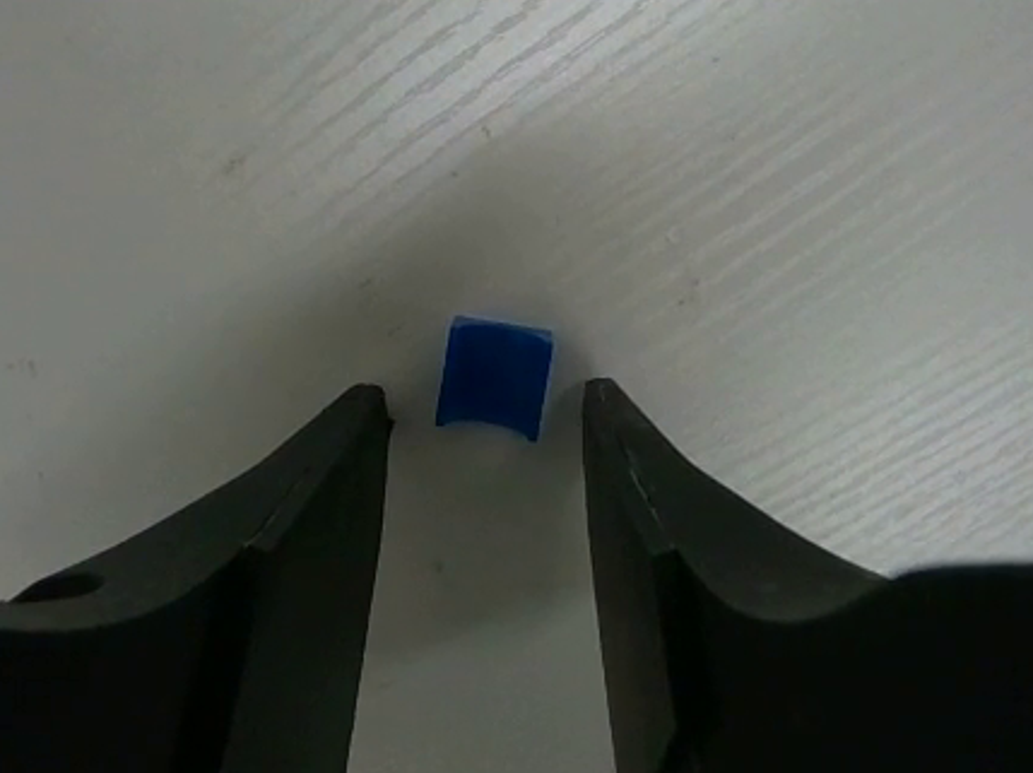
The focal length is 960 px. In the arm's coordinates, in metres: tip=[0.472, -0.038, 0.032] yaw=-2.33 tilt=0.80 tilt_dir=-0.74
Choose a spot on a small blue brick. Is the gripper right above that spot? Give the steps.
Small blue brick: at (494, 362)
Where the gripper would land: (485, 398)
Offset right in the picture ≈ 0.002 m
Offset up in the picture ≈ 0.006 m
Picture right, in the arm's axes = (cos(yaw), sin(yaw)) = (cos(-2.33), sin(-2.33)) = (-0.688, -0.725)
Picture up, in the arm's axes = (-sin(yaw), cos(yaw)) = (0.725, -0.688)
Move = offset right * picture right + offset up * picture up = 0.002 * (-0.688, -0.725) + 0.006 * (0.725, -0.688) = (0.003, -0.006) m
Target = tip + move = (0.472, -0.038) + (0.003, -0.006) = (0.475, -0.044) m
Distance to move = sqrt(0.003^2 + (-0.006)^2) = 0.007 m
Lined up (within 0.02 m)? 0.007 < 0.02, so yes
